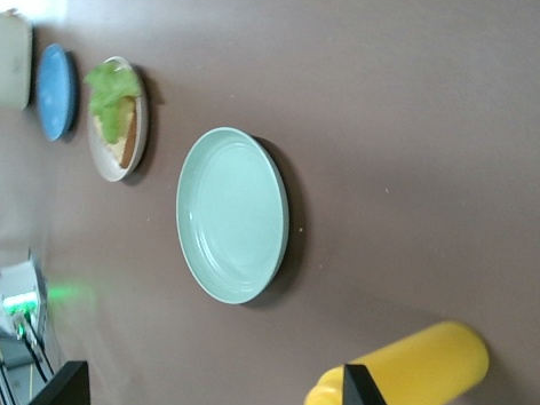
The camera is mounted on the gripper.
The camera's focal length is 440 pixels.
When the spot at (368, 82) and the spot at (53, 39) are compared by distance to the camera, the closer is the spot at (368, 82).
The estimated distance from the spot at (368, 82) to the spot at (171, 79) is 13.2 in.
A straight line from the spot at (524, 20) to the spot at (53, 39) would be 39.4 in long.
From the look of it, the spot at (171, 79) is 24.4 in from the camera.
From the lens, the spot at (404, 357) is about 10.5 in away.
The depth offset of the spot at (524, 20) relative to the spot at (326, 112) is -4.9 in.
